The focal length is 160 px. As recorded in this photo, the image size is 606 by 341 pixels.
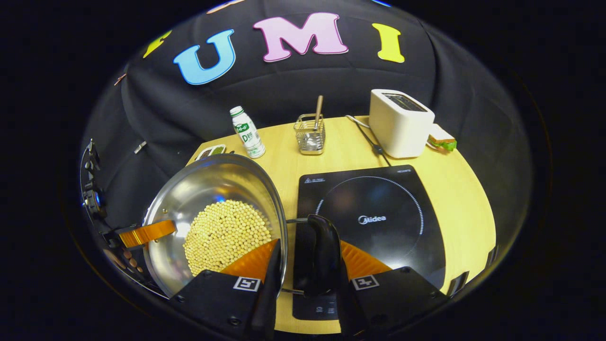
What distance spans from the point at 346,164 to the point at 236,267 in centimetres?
39.1

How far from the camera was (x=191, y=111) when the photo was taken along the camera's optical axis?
1.801 feet

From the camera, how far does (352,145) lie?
18.39 inches

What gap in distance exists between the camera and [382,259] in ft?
0.599

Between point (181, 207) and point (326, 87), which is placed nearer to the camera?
point (181, 207)

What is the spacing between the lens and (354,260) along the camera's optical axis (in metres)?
0.091

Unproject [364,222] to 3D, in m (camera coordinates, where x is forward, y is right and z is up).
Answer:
(0.238, 0.107, -0.097)

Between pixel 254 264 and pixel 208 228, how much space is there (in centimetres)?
16.3

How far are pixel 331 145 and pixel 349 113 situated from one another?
37.1 cm

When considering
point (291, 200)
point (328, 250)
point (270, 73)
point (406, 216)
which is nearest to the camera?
point (328, 250)

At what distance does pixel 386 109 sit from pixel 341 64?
15.81 inches

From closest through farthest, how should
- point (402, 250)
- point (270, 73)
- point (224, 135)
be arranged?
point (402, 250) < point (270, 73) < point (224, 135)

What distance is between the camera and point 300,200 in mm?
305

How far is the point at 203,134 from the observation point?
26.64 inches

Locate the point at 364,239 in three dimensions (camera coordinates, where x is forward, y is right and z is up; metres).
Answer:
(0.217, 0.102, -0.123)

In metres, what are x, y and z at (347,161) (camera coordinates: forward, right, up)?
(0.423, 0.126, 0.042)

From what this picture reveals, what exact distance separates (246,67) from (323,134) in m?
0.518

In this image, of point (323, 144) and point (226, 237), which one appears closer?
point (226, 237)

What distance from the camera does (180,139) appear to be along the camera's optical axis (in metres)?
0.617

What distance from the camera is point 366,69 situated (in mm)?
504

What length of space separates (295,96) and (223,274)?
0.752 meters

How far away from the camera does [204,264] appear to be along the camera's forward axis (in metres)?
0.152
